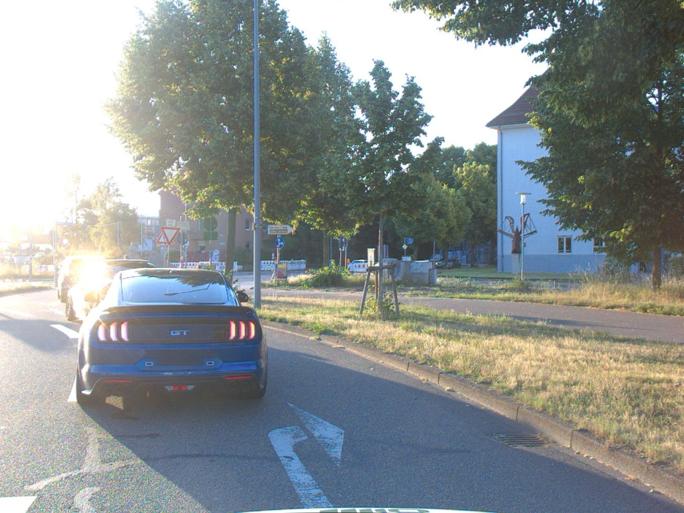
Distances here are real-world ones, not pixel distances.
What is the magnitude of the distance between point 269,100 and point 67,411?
15.4m

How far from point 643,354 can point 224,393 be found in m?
7.13

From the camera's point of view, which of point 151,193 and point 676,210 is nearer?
point 676,210

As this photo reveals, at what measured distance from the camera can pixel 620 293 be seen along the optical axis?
2100 cm

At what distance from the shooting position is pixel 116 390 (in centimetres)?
622

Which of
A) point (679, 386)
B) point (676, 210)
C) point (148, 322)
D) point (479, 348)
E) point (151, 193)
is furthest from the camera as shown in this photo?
point (151, 193)

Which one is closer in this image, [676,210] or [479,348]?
[479,348]

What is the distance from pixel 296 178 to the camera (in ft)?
72.7

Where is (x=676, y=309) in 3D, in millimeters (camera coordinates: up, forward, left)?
(-1218, 16738, -8075)

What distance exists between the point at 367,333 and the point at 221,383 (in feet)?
23.1

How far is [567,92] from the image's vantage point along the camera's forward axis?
9081mm

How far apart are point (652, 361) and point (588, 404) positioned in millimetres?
3718

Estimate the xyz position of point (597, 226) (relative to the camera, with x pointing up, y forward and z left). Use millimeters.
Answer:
(817, 19900, -7342)

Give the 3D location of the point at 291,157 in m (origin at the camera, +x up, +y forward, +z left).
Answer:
(3.47, 25.50, 1.85)

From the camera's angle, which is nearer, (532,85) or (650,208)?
(532,85)

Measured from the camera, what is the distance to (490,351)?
1137 centimetres

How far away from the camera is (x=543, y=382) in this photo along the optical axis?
8170mm

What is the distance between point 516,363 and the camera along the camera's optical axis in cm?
966

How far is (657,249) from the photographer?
20.4 meters

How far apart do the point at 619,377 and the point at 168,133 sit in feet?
56.8

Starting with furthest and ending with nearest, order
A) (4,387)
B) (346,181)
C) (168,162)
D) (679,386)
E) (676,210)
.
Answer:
(168,162) → (676,210) → (346,181) → (4,387) → (679,386)

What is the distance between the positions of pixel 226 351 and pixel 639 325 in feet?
37.7

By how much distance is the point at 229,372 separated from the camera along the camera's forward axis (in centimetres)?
643
